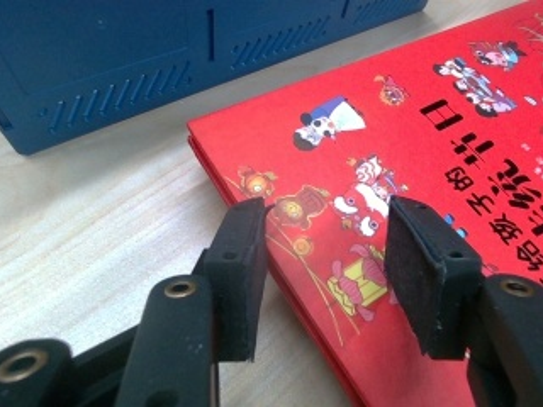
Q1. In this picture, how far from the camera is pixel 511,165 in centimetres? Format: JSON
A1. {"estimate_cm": 12.7}

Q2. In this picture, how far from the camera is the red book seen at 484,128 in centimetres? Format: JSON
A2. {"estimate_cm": 14.0}

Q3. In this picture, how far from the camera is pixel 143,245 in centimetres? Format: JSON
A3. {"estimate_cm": 13.7}

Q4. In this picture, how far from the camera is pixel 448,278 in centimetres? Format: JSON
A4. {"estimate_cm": 6.6}

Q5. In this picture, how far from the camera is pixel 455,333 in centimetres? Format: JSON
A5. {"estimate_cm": 7.0}

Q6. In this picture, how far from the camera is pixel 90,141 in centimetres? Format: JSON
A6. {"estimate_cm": 15.7}

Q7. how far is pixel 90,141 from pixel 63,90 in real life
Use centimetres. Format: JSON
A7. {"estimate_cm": 2.7}

